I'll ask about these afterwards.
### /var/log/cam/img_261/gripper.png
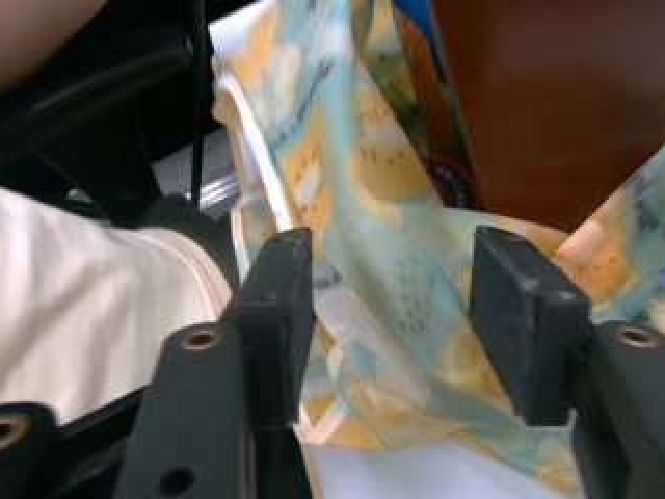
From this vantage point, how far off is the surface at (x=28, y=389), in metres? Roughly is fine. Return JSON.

{"result_m": 0.21}

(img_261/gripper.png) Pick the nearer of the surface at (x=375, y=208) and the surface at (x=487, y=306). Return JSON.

{"result": "surface at (x=487, y=306)"}

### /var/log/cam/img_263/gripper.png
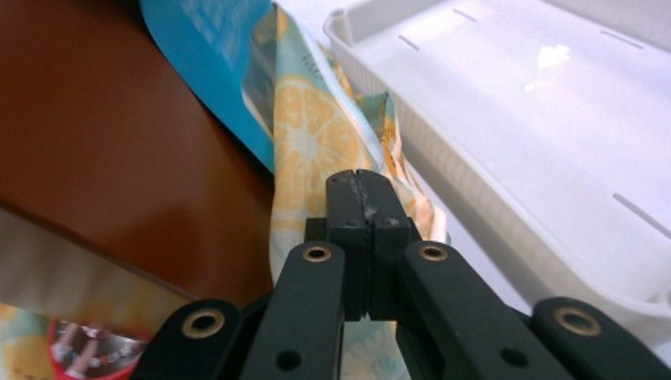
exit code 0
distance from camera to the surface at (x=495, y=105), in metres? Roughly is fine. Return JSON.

{"result_m": 0.26}

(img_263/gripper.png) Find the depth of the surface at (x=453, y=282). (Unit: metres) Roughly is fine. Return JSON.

{"result_m": 0.06}

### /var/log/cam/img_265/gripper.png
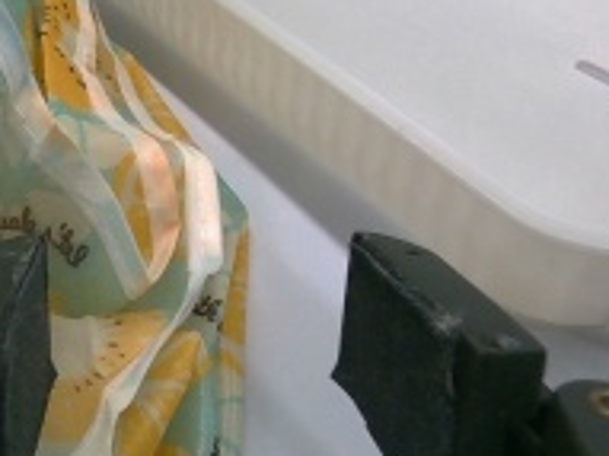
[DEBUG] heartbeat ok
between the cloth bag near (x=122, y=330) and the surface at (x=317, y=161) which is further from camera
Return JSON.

{"result": "surface at (x=317, y=161)"}

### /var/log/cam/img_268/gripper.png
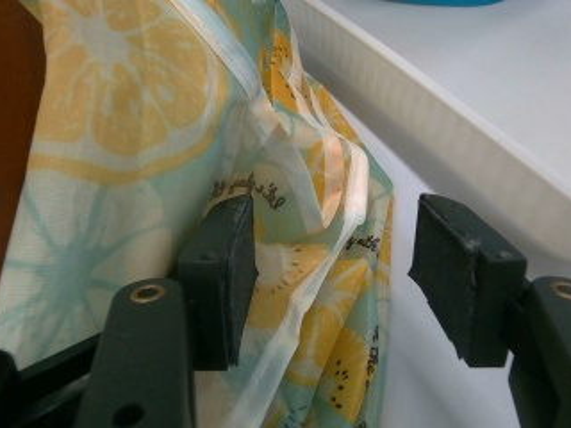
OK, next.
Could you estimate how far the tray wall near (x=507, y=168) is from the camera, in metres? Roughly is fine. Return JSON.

{"result_m": 0.13}

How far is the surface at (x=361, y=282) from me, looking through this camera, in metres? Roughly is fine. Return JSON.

{"result_m": 0.12}

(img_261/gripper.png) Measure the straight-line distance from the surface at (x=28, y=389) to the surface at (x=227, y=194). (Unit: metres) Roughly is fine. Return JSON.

{"result_m": 1.14}

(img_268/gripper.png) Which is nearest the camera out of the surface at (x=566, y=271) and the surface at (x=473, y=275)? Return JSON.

{"result": "surface at (x=473, y=275)"}

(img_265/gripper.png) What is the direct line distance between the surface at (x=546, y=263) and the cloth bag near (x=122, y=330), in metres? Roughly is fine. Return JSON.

{"result_m": 0.08}

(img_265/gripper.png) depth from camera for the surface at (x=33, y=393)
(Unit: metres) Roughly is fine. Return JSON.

{"result_m": 0.08}

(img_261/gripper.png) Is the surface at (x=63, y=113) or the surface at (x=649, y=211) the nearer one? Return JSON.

{"result": "surface at (x=649, y=211)"}

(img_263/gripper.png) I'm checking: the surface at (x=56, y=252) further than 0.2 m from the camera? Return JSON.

{"result": false}

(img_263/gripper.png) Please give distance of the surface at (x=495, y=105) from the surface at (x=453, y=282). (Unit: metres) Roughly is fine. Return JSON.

{"result_m": 0.23}

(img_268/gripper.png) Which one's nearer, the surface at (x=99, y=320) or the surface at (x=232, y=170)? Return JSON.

{"result": "surface at (x=99, y=320)"}

